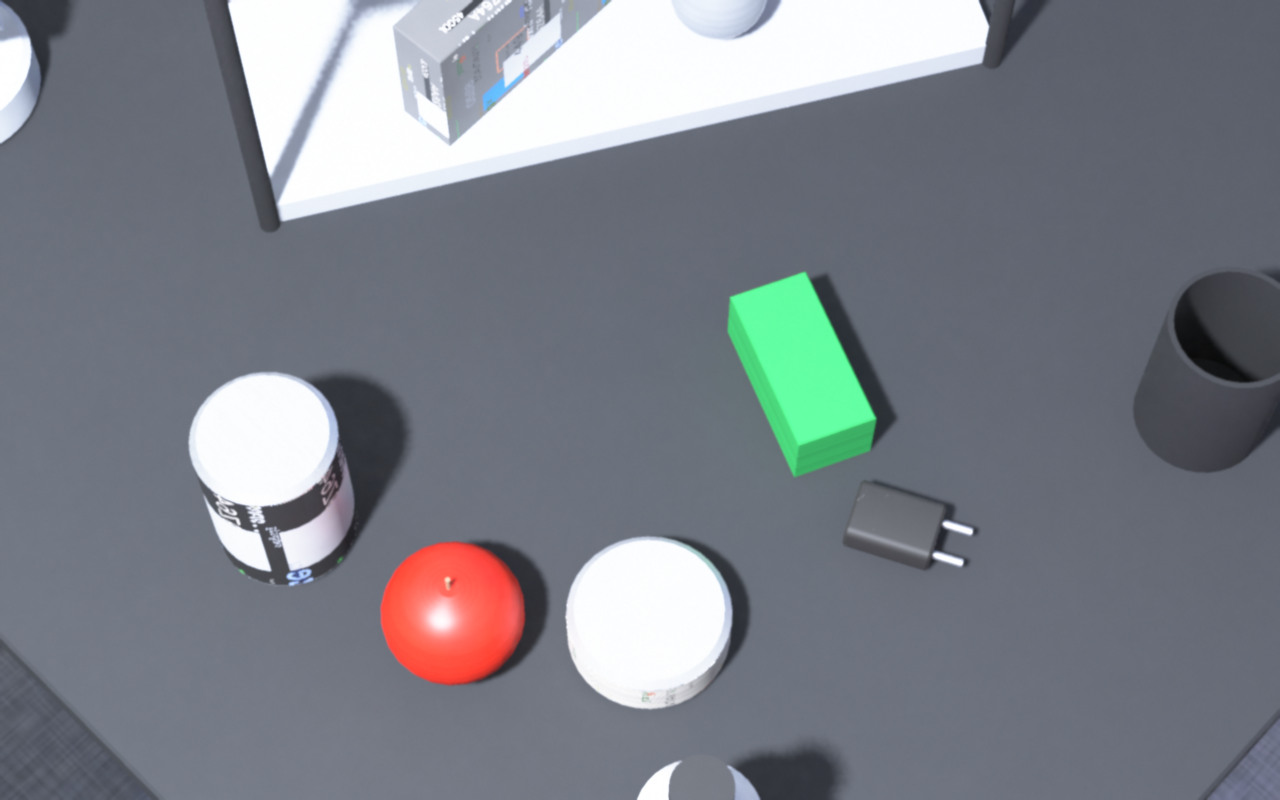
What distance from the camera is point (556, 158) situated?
57.21 inches

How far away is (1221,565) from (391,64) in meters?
0.549

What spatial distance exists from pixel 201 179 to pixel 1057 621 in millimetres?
545

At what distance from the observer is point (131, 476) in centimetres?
136.1

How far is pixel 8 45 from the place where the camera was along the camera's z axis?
1.446m

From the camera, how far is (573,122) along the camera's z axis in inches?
56.86

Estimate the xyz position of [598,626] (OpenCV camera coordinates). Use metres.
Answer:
(-0.021, 0.116, 1.284)

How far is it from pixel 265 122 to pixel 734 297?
296mm

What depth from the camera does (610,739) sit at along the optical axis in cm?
129.4

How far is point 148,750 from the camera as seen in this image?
50.79 inches

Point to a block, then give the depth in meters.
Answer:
(800, 374), 1.344 meters

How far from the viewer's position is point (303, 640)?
1.318 m

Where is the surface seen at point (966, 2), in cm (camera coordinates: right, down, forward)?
(19.3, -23.4, 148.4)

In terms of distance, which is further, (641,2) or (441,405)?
(641,2)

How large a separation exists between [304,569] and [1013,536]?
1.236 ft

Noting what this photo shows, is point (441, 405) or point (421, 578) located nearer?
point (421, 578)

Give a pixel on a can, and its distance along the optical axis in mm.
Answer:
(275, 478), 1239 mm

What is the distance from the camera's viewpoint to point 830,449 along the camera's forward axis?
1.346m

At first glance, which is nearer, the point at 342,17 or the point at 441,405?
the point at 441,405
